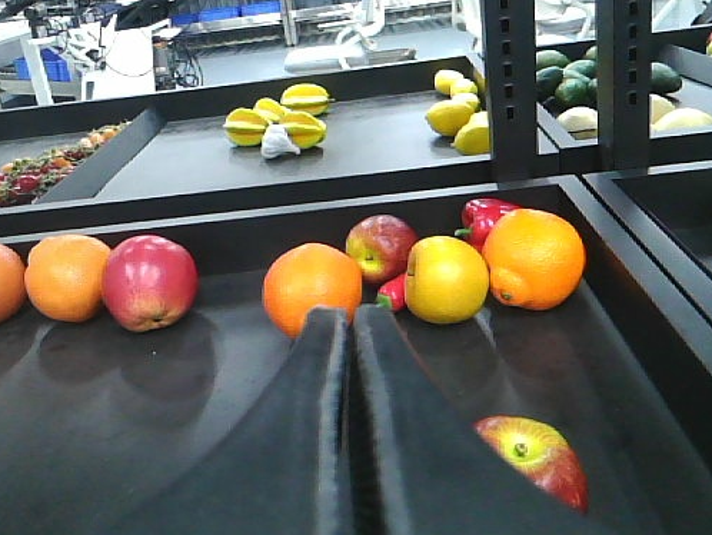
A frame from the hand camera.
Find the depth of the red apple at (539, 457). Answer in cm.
About 39.2 centimeters.
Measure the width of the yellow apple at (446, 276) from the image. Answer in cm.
Approximately 7.7 centimeters.
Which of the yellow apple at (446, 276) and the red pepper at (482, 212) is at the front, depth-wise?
The yellow apple.
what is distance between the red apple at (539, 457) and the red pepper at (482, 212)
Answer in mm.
~385 millimeters
